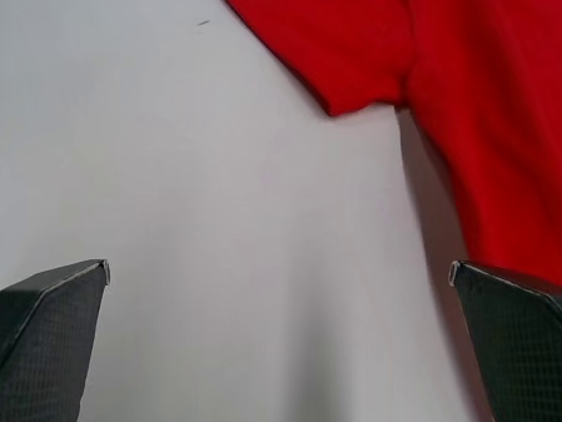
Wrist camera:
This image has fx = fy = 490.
How far into the scene is the spot at pixel 18,380, counting from the camera?
A. 5.9cm
B. 8.6cm
-> A
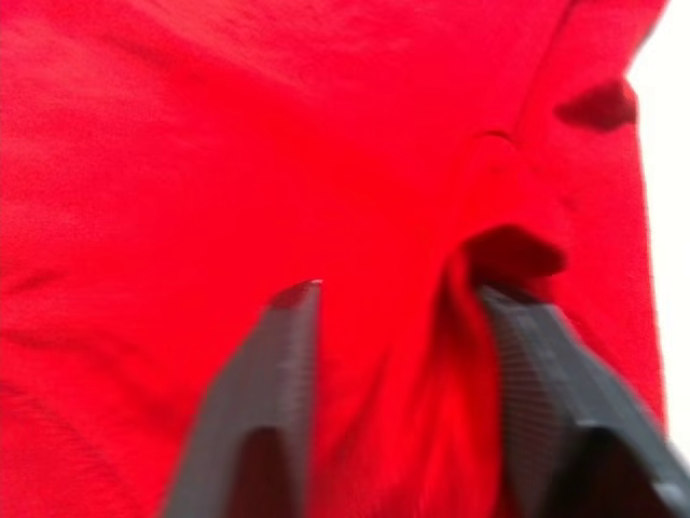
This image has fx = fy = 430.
How far into the scene is the spot at pixel 256,218, counting from the camera?
A. 11.8cm
B. 3.9cm
C. 6.8cm
D. 2.3cm
-> A
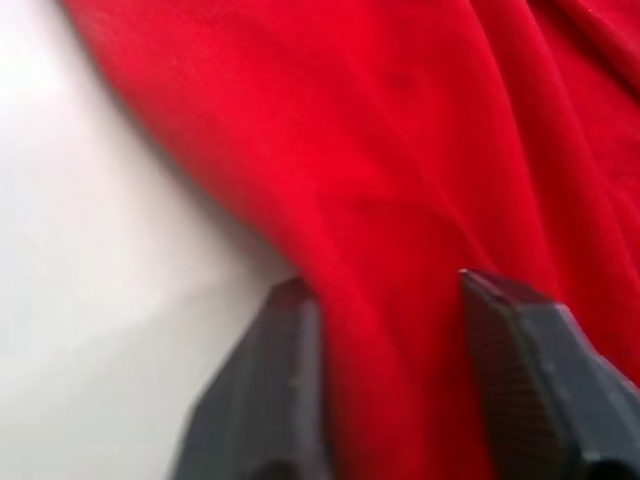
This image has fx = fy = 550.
How far into the scene is the spot at pixel 81,326, counting from the camera?
A. 9.8cm
B. 15.3cm
C. 37.5cm
D. 24.0cm
-> A
